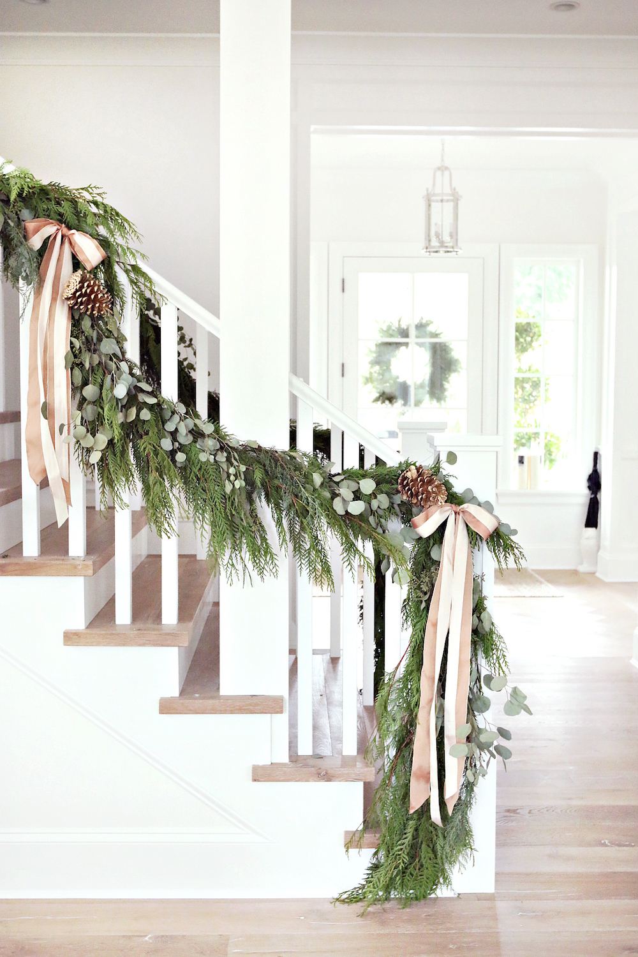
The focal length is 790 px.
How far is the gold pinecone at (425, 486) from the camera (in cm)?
181.7
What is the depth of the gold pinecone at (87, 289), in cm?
178.7
